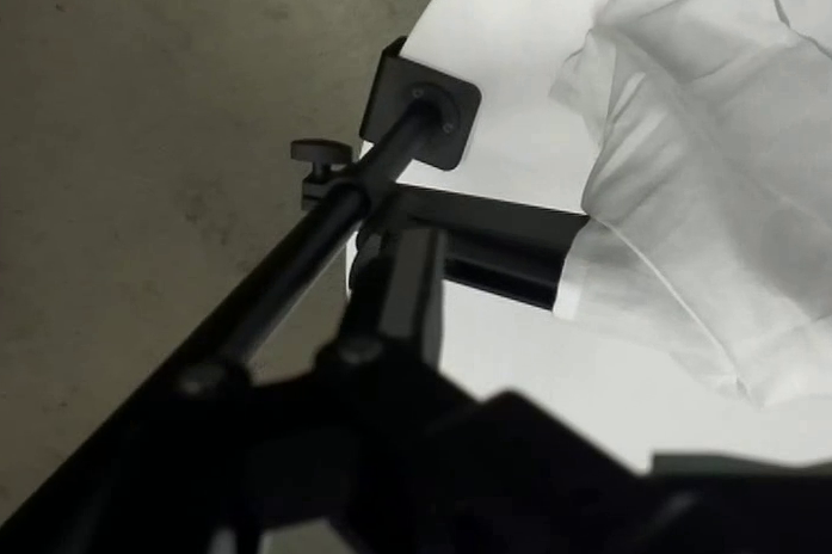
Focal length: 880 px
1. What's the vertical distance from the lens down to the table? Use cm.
approximately 66.7 cm
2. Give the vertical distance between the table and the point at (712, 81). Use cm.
approximately 2.5 cm
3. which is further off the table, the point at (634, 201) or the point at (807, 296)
the point at (807, 296)
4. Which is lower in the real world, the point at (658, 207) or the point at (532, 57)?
the point at (532, 57)
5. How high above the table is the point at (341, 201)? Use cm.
approximately 23.0 cm
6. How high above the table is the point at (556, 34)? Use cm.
approximately 0.0 cm
